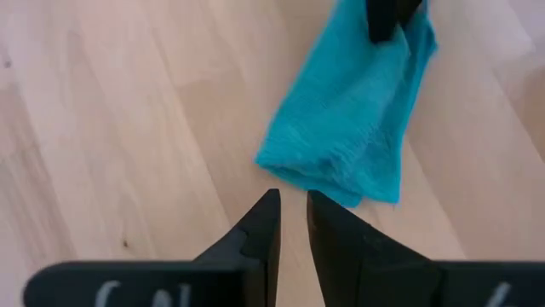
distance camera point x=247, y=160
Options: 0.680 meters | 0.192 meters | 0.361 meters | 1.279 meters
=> 0.192 meters
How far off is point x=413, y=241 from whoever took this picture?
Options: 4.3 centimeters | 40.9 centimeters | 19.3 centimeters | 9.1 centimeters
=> 19.3 centimeters
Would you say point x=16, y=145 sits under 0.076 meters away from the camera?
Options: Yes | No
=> No
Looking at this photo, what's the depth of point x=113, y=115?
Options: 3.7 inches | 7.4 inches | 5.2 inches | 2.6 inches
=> 7.4 inches
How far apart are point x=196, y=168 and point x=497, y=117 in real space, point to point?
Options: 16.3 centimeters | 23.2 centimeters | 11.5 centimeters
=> 23.2 centimeters
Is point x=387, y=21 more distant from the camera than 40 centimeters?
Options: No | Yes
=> No
